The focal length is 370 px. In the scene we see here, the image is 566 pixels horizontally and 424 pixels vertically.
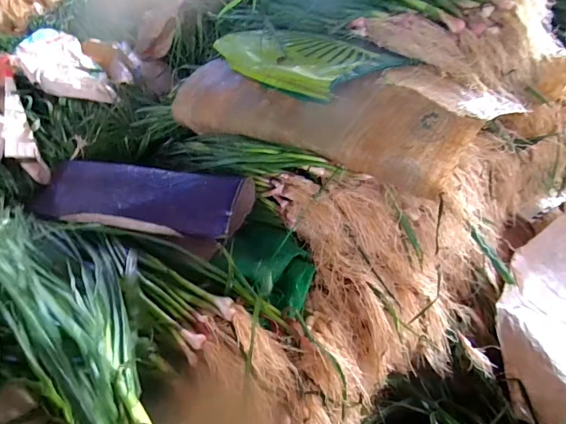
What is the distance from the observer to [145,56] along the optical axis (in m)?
1.179

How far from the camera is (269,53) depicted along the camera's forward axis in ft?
2.167

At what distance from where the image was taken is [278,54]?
652 millimetres

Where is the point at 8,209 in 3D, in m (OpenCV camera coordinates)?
(-0.545, -0.006, 0.735)

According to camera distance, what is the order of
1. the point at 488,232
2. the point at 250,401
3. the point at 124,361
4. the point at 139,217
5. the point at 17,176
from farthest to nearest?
the point at 17,176 > the point at 488,232 > the point at 139,217 > the point at 250,401 > the point at 124,361

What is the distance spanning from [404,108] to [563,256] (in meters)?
0.668

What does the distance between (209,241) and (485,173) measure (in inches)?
19.09

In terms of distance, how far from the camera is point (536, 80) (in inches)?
20.86

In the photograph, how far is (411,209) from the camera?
554 millimetres

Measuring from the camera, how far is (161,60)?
116.8 cm

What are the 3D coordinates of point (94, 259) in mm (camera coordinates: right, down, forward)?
(-273, 70, 538)

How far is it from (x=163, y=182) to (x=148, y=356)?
281mm

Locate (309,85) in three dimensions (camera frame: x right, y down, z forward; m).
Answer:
(0.040, -0.192, 0.560)

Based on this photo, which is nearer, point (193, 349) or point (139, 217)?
point (193, 349)

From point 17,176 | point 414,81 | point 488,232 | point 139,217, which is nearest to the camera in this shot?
point 414,81

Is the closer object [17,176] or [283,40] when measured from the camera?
[283,40]

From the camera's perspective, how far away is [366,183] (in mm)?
566

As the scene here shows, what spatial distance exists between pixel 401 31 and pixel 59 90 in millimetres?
812

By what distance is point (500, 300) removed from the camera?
0.737 metres

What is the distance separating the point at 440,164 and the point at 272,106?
282mm

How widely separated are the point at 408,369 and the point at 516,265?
1.046 feet

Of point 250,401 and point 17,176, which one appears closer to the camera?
point 250,401

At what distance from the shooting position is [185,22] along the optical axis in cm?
102.2
